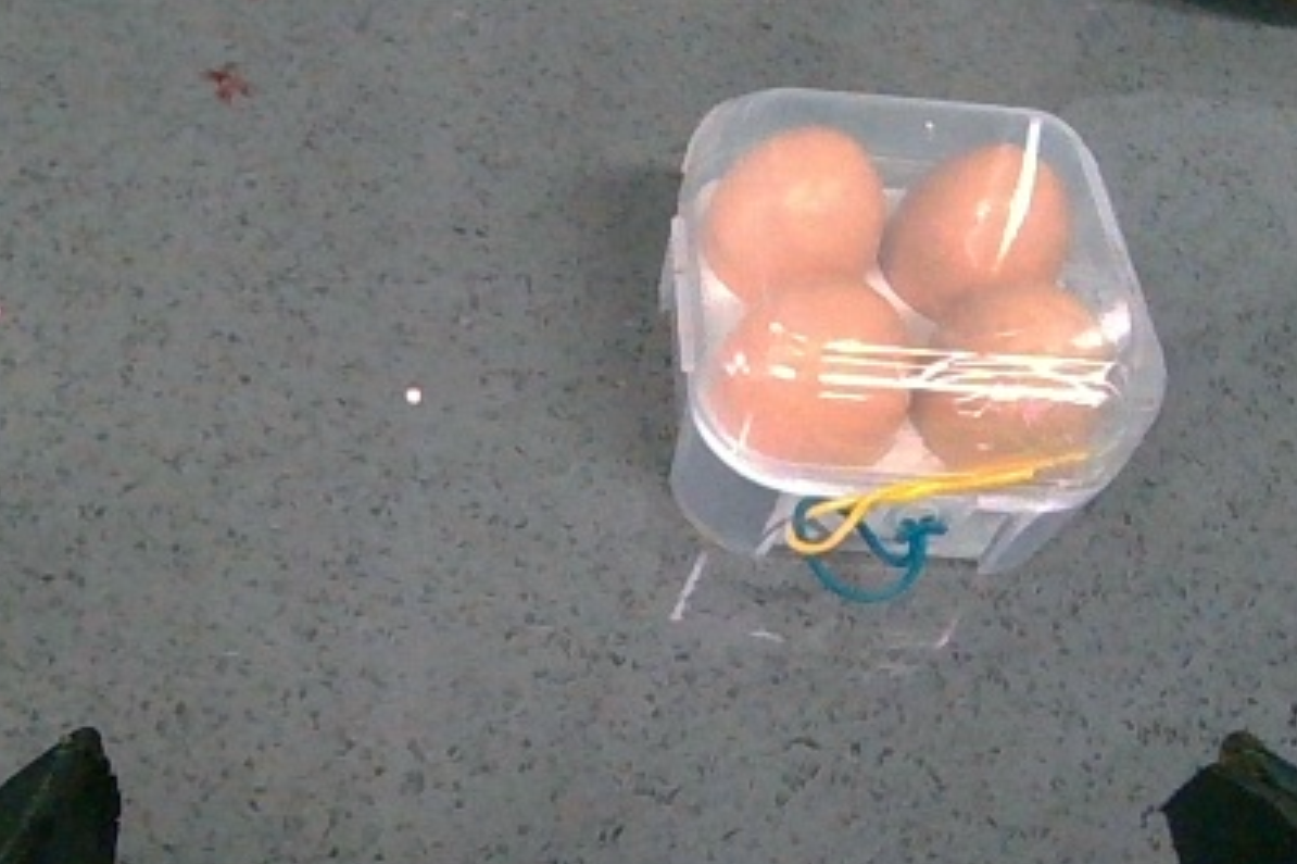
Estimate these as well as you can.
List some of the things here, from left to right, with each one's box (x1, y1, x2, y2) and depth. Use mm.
1. clear plastic container: [662, 88, 1167, 574]; 305 mm
2. brown egg: [701, 127, 886, 303]; 286 mm
3. brown egg: [701, 280, 916, 473]; 264 mm
4. yellow rubber band: [785, 453, 1088, 558]; 275 mm
5. blue rubber band: [792, 499, 948, 603]; 275 mm
6. brown egg: [883, 143, 1072, 320]; 292 mm
7. brown egg: [912, 284, 1115, 466]; 269 mm

